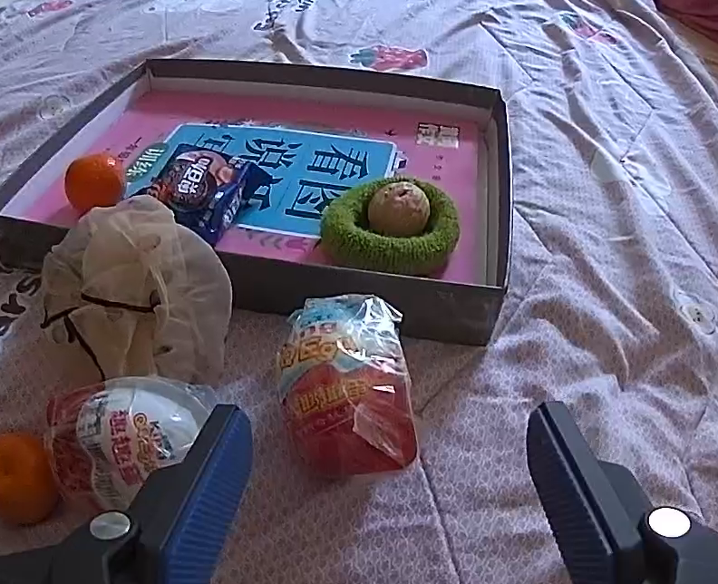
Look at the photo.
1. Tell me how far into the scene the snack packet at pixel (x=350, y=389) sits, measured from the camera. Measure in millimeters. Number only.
188
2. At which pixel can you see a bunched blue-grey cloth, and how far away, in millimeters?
No bunched blue-grey cloth visible
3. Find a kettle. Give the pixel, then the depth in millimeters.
Not found
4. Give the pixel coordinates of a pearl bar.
Not in this picture
